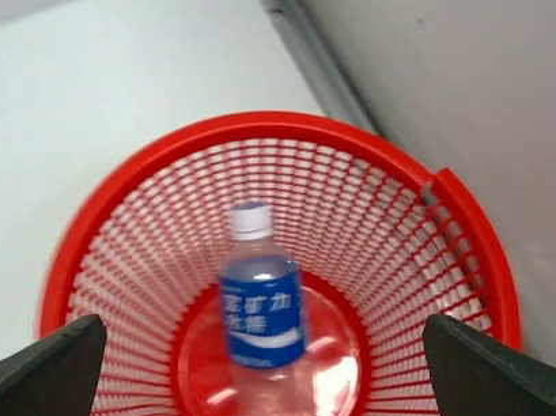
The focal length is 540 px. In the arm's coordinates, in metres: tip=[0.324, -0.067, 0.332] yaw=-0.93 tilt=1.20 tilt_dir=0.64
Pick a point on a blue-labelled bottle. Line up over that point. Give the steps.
Blue-labelled bottle: pixel (263, 322)
Going straight down, the gripper lands at: (267, 401)
Error right in the picture ≈ -0.003 m
Error up in the picture ≈ 0.047 m
Picture right, in the arm's axes = (cos(yaw), sin(yaw)) = (cos(-0.93), sin(-0.93)) = (0.598, -0.802)
Picture up, in the arm's axes = (-sin(yaw), cos(yaw)) = (0.802, 0.598)
Move = error right * picture right + error up * picture up = -0.003 * (0.598, -0.802) + 0.047 * (0.802, 0.598) = (0.036, 0.031) m
Target = tip + move = (0.324, -0.067) + (0.036, 0.031) = (0.360, -0.036) m
Distance to move = sqrt(0.036^2 + 0.031^2) = 0.048 m
Lined up already (within 0.02 m)? 0.048 >= 0.02, so no
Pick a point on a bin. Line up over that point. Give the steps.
Bin: pixel (120, 219)
Going straight down, the gripper lands at: (267, 401)
Error right in the picture ≈ -0.088 m
Error up in the picture ≈ 0.098 m
Picture right, in the arm's axes = (cos(yaw), sin(yaw)) = (cos(-0.93), sin(-0.93)) = (0.598, -0.802)
Picture up, in the arm's axes = (-sin(yaw), cos(yaw)) = (0.802, 0.598)
Move = error right * picture right + error up * picture up = -0.088 * (0.598, -0.802) + 0.098 * (0.802, 0.598) = (0.026, 0.129) m
Target = tip + move = (0.324, -0.067) + (0.026, 0.129) = (0.350, 0.062) m
Distance to move = sqrt(0.026^2 + 0.129^2) = 0.132 m
Lined up already (within 0.02 m)? 0.132 >= 0.02, so no
